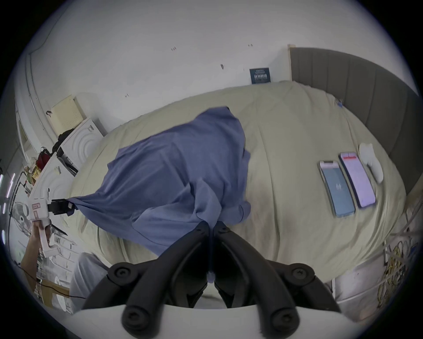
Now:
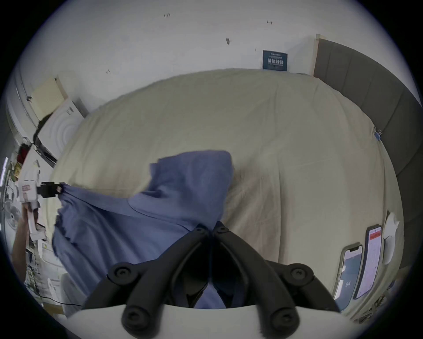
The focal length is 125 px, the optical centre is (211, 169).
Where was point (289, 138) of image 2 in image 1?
[265, 117]
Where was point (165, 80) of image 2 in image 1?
[178, 101]
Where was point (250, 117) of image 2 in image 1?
[242, 112]
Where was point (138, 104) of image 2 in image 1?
[163, 117]
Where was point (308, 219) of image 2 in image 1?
[282, 147]
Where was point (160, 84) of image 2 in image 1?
[175, 104]
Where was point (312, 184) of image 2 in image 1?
[282, 133]
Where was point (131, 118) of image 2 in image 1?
[161, 125]
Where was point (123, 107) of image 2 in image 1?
[149, 121]
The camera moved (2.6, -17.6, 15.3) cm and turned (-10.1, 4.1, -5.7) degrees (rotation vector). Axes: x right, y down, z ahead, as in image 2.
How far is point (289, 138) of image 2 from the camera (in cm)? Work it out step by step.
Same point in image 1: (265, 117)
Lens distortion: too large to triangulate
Depth ≈ 23.0 cm
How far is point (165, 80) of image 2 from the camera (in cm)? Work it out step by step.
Same point in image 1: (178, 101)
Lens distortion: too large to triangulate
Depth ≈ 62.9 cm
